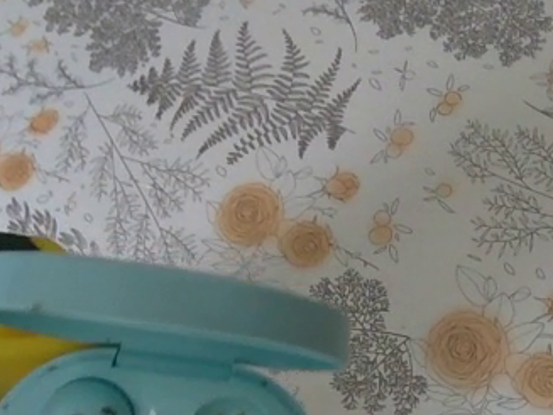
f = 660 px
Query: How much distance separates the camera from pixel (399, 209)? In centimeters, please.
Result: 36.3
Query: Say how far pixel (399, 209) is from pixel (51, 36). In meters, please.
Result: 0.299
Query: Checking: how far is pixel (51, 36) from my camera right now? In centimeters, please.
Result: 50.9
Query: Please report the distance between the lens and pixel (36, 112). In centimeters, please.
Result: 48.2
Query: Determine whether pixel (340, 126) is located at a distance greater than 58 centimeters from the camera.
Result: Nope.
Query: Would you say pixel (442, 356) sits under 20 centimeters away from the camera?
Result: Nope.
